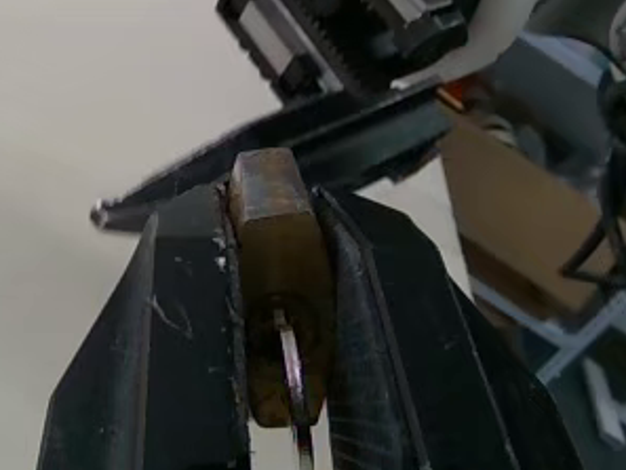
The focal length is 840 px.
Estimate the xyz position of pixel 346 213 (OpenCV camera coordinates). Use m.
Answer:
(0.003, -0.002, 0.090)

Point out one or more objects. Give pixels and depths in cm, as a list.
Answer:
- padlock (277, 275): 8.8 cm

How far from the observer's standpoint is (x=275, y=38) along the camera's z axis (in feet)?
0.626

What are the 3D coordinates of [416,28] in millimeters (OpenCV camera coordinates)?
(20, -42, 168)

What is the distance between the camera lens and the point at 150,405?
6.2 centimetres

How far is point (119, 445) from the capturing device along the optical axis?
63mm

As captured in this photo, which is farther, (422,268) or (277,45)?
(277,45)

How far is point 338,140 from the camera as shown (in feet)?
0.569

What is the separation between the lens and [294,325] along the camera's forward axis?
0.088 m

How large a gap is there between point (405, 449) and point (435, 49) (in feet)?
0.408

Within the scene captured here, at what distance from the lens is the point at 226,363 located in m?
0.066

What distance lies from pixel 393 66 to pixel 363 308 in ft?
0.380

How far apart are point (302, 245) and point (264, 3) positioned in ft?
0.384

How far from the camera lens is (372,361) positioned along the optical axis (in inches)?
2.81

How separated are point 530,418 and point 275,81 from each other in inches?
5.46

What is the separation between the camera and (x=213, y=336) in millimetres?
68
